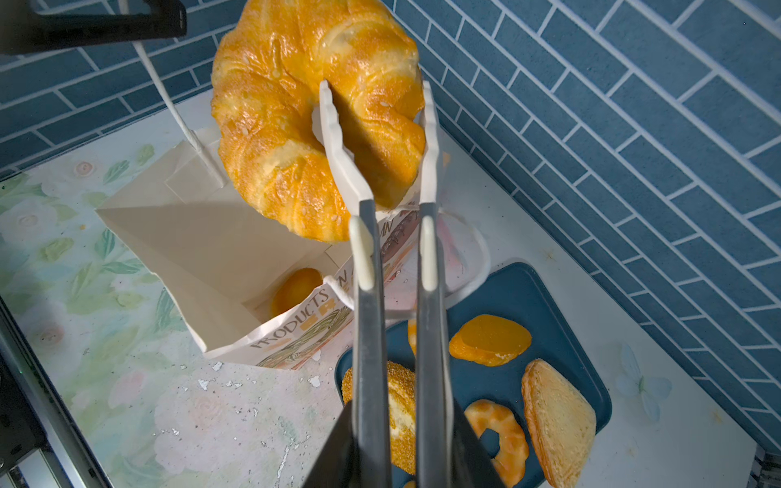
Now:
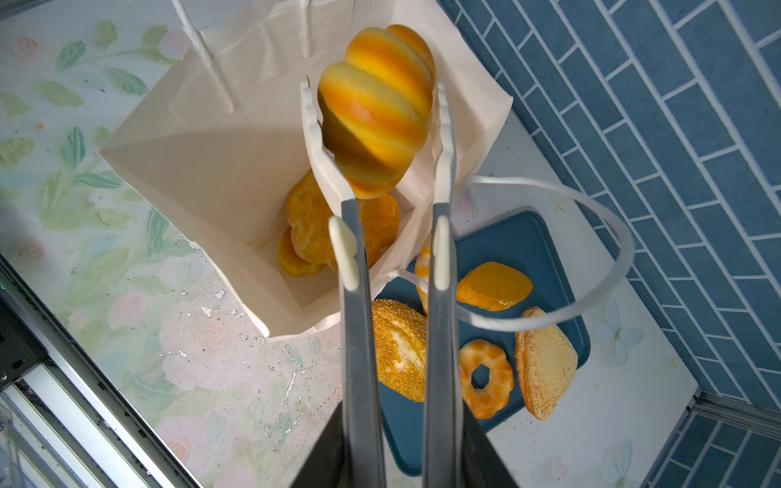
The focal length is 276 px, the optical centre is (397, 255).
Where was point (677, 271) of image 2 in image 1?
[686, 310]
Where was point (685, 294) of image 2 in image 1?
[703, 334]
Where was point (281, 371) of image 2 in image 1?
[273, 446]
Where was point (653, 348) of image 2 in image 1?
[688, 400]
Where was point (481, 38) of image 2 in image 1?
[452, 122]
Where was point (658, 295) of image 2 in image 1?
[676, 338]
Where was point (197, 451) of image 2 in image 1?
out of view
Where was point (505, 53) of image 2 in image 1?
[475, 131]
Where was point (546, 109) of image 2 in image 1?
[519, 171]
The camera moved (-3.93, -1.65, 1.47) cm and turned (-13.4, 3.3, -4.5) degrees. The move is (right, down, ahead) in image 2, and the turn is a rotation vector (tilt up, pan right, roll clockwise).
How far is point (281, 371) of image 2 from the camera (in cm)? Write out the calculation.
Same point in image 1: (273, 446)
Lens distortion: small, but non-square pixels can throw off triangulation
Estimated depth ≈ 37.4 cm
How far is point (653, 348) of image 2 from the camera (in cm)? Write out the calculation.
Same point in image 1: (688, 400)
Lens distortion: small, but non-square pixels can throw off triangulation
Estimated depth ≈ 54.6 cm
